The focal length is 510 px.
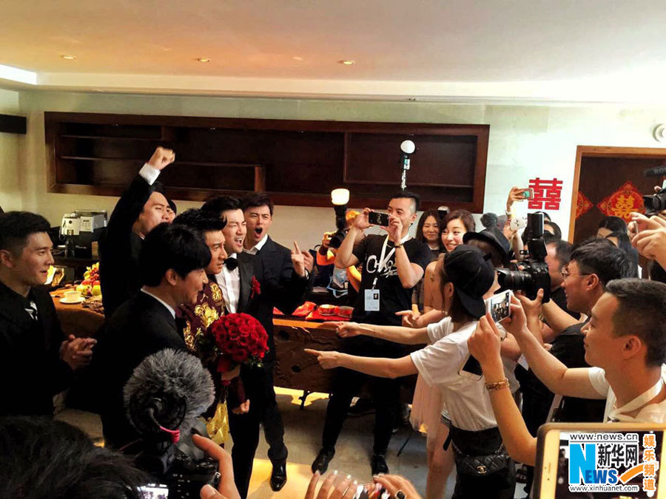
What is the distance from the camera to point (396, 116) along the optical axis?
5199 mm

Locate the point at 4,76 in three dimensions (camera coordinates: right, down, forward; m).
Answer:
(-3.07, -1.62, 4.80)

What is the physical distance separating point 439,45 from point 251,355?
226 cm

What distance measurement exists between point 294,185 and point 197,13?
3016mm

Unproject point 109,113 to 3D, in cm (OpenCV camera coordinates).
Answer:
(-244, -148, 560)

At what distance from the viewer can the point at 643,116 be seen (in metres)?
4.90

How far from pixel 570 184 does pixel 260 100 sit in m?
3.24

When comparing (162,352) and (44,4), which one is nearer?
(162,352)

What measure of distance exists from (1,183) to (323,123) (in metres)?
3.79

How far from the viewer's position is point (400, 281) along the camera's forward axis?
311cm

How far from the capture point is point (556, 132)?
5035mm

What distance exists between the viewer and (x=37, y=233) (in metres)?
2.00

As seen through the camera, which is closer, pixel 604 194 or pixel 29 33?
pixel 29 33

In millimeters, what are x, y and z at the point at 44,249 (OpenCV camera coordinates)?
(-1119, 0, 1996)

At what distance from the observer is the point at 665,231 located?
1535mm

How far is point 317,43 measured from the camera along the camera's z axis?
3291 mm

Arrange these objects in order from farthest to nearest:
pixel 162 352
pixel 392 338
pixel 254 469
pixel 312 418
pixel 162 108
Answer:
pixel 162 108 → pixel 312 418 → pixel 254 469 → pixel 392 338 → pixel 162 352

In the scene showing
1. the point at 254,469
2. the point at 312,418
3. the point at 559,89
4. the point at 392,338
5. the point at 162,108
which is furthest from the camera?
the point at 162,108

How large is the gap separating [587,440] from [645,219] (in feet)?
3.92

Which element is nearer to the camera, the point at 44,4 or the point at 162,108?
the point at 44,4

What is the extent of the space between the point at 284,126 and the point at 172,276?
3831mm

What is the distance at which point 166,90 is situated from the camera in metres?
5.09

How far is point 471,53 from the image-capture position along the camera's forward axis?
133 inches
